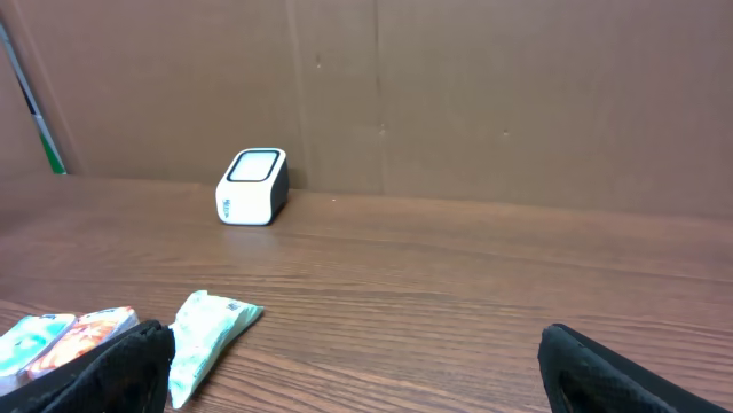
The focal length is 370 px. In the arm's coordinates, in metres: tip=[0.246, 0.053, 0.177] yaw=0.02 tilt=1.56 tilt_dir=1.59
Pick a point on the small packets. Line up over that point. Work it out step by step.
Small packets: pixel (57, 337)
Going straight down, the gripper lands: below the picture
Error right in the picture ≈ -0.285 m
Error up in the picture ≈ 0.178 m
Picture right, in the arm's axes = (cos(yaw), sin(yaw)) = (cos(0.02), sin(0.02)) = (1.000, 0.020)
Picture up, in the arm's axes = (-sin(yaw), cos(yaw)) = (-0.020, 1.000)
Move = error right · picture right + error up · picture up = -0.285 · (1.000, 0.020) + 0.178 · (-0.020, 1.000) = (-0.289, 0.172) m
Target = tip + move = (0.246, 0.053) + (-0.289, 0.172) = (-0.043, 0.225) m
Distance to move = √((-0.289)² + 0.172²) = 0.336 m
Already lined up (within 0.02 m)? 0.336 ≥ 0.02, so no
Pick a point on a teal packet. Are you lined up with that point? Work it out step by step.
Teal packet: pixel (212, 327)
Going straight down, the gripper lands: below the picture
Error right in the picture ≈ -0.144 m
Error up in the picture ≈ 0.184 m
Picture right, in the arm's axes = (cos(yaw), sin(yaw)) = (cos(0.02), sin(0.02)) = (1.000, 0.020)
Picture up, in the arm's axes = (-sin(yaw), cos(yaw)) = (-0.020, 1.000)
Move = error right · picture right + error up · picture up = -0.144 · (1.000, 0.020) + 0.184 · (-0.020, 1.000) = (-0.148, 0.181) m
Target = tip + move = (0.246, 0.053) + (-0.148, 0.181) = (0.098, 0.234) m
Distance to move = √((-0.148)² + 0.181²) = 0.234 m
Lined up (within 0.02 m)? 0.234 ≥ 0.02, so no
